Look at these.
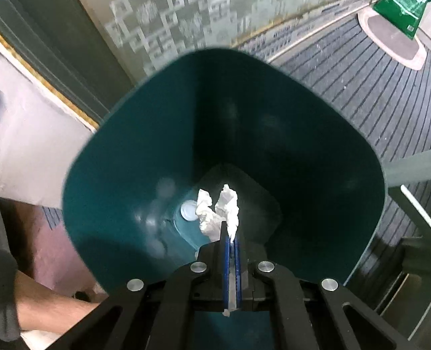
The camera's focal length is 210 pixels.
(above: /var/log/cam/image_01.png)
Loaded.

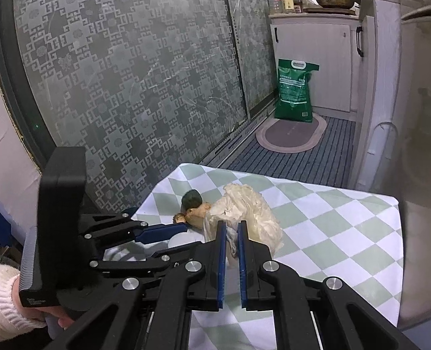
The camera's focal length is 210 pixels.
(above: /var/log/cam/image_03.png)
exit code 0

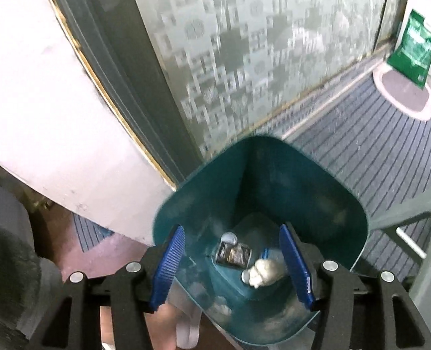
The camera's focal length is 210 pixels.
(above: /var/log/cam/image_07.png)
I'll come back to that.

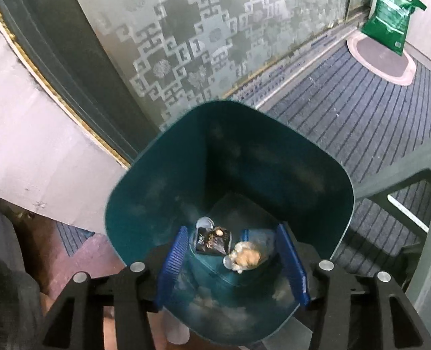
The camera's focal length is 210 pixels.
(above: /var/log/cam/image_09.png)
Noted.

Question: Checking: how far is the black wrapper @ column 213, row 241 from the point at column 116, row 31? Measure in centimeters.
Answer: 40.7

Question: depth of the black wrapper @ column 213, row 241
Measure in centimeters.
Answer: 41.9

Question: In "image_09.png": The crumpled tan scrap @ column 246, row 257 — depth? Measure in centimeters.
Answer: 38.5

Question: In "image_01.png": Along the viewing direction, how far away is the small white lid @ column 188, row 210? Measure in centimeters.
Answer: 39.7

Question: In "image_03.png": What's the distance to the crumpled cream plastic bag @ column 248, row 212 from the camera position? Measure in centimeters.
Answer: 13.2

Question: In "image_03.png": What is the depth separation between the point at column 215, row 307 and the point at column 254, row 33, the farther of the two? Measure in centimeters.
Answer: 96.1

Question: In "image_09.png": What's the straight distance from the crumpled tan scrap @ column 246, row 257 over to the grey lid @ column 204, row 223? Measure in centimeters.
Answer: 12.1

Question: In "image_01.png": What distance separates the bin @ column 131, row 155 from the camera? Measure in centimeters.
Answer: 20.7

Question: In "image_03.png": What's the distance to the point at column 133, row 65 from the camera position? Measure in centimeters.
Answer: 52.5

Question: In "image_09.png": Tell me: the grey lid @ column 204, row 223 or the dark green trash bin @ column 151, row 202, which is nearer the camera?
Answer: dark green trash bin

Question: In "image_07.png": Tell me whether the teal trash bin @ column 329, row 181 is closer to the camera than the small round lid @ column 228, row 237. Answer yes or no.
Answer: Yes.

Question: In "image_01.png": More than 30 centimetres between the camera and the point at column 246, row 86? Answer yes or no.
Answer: No.

